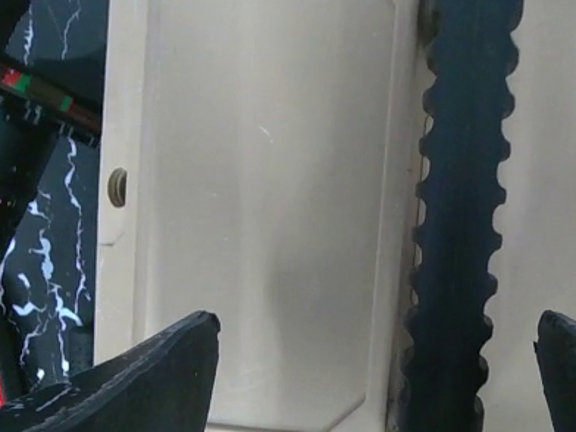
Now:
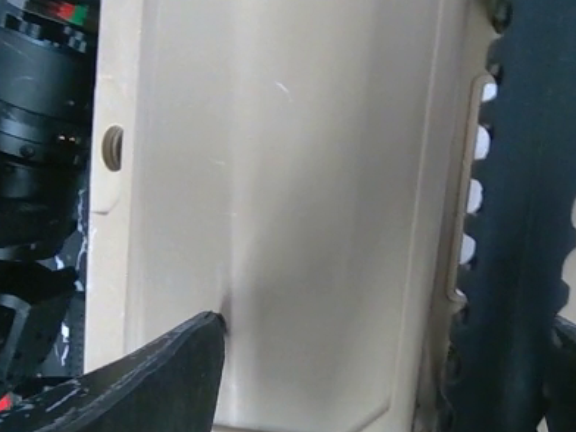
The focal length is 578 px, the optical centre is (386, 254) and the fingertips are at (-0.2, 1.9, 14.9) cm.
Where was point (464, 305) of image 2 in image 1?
[418, 300]
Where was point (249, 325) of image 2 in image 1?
[240, 334]
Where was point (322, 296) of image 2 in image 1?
[301, 305]
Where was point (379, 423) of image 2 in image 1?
[356, 415]
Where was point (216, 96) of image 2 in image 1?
[209, 139]
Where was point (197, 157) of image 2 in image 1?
[193, 192]
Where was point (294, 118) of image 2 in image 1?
[274, 155]
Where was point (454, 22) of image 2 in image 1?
[405, 71]
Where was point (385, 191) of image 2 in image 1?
[352, 214]
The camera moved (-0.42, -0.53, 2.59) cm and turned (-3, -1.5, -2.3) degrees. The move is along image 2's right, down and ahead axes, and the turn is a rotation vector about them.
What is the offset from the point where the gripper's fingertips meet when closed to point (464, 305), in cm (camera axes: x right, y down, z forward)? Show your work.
Match in image 1: (418, 300)
Lens distortion: small
With the camera's turn undone = (418, 300) rotated by (3, 1.5, 2.3) degrees = (432, 271)
Parallax in y = 271 - 305 = -34 px
Pixels from centre = 271 - 254 = 17 px
Depth = (focal length · move down - pixels from centre · move ahead) / parallax = (578 · (-0.53) - 17 · 2.59) / (-34) = (-306.34 - 44.03) / (-34) = -350.37 / (-34) = 10.3 cm
Right of the camera = (x - centre x) · depth / focal length = (464 - 386) · 10.3 / 578 = 1.4 cm
Down from the camera = (y - centre y) · depth / focal length = (305 - 254) · 10.3 / 578 = 0.9 cm
From the fingertips = (right, down, depth) - fingertips = (1.4, 0.9, 10.3) - (-0.2, 1.9, 14.9) = (1.6, -1.0, -4.6) cm
Between the fingers? no
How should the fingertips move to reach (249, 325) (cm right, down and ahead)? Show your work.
Match in image 1: (240, 334)
Lens distortion: small
With the camera's turn undone = (240, 334) rotated by (3, 1.5, 2.3) degrees = (254, 297)
Parallax in y = 297 - 325 = -28 px
Pixels from centre = 297 - 254 = 43 px
Depth = (focal length · move down - pixels from centre · move ahead) / parallax = (578 · (-0.53) - 43 · 2.59) / (-28) = (-306.34 - 111.37) / (-28) = -417.71 / (-28) = 14.9 cm
Right of the camera = (x - centre x) · depth / focal length = (249 - 386) · 14.9 / 578 = -3.5 cm
Down from the camera = (y - centre y) · depth / focal length = (325 - 254) · 14.9 / 578 = 1.8 cm
From the fingertips = (right, down, depth) - fingertips = (-3.5, 1.8, 14.9) - (-0.2, 1.9, 14.9) = (-3.3, -0.1, 0.0) cm
Between the fingers? maybe
